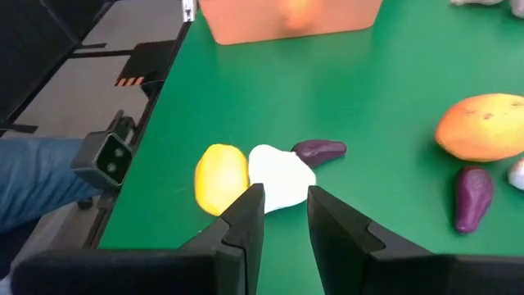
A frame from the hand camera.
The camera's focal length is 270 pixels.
**Which side of the eggplant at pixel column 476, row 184, right or left from the camera's view, is nearer to the yellow lemon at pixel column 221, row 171 for a hand to reach in?**
left

**If the eggplant and the yellow lemon were swept rightward together in the camera's view, which of the eggplant or the yellow lemon would be at the back, liable to be bumped from behind?**
the yellow lemon

